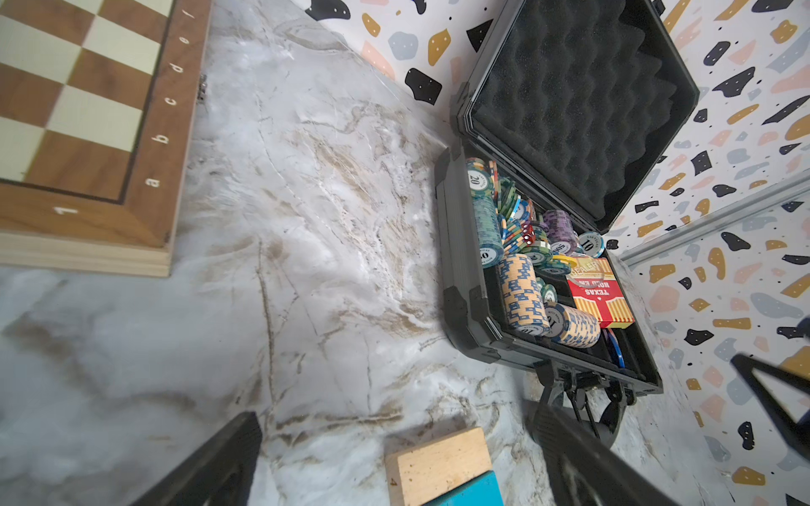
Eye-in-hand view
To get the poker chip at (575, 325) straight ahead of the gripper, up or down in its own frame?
down
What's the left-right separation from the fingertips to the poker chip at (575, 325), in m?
0.174 meters right
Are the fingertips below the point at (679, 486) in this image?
no
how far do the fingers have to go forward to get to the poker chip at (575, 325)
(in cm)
approx. 16.3 centimeters
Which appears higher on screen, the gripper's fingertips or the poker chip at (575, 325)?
the poker chip at (575, 325)
